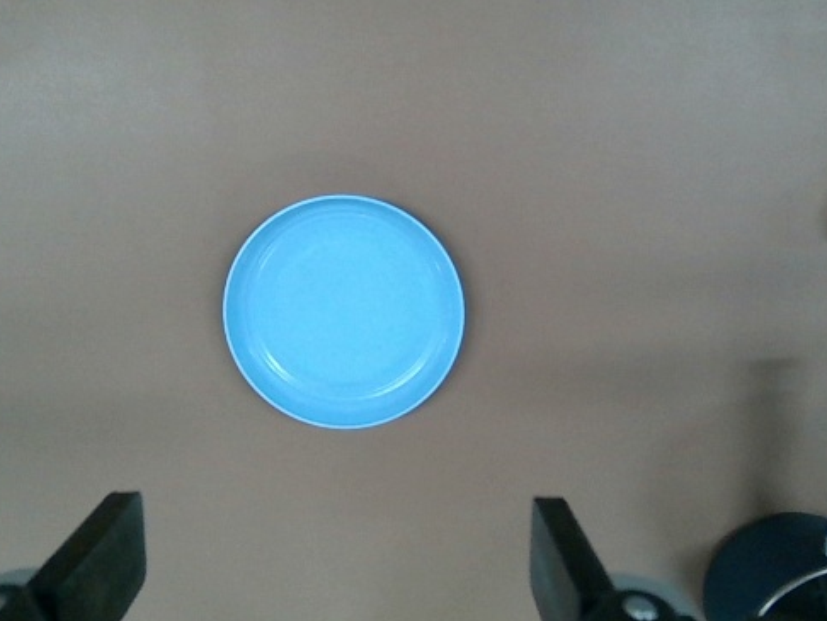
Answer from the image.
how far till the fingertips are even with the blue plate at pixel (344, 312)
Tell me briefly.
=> 39.9 centimeters in the pointing direction.
